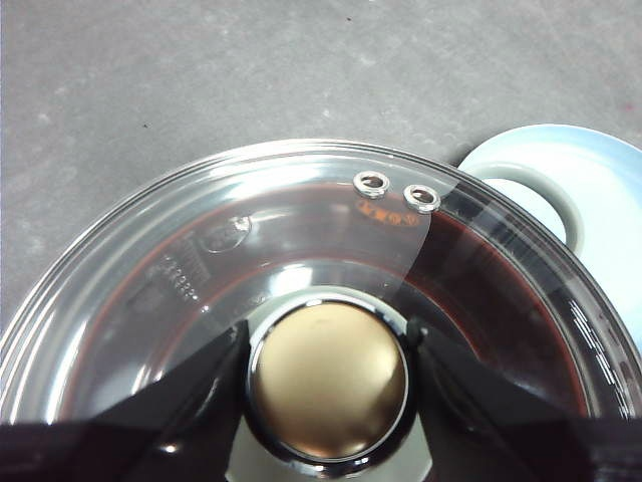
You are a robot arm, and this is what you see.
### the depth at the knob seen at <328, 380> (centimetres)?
about 11.2cm

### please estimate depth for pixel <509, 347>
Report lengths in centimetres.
about 20.8cm

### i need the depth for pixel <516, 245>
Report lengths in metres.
about 0.207m

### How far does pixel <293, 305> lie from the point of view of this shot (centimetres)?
about 12.4cm

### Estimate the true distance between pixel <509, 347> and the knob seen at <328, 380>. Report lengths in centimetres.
about 12.7cm

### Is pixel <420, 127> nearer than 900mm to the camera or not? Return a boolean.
true

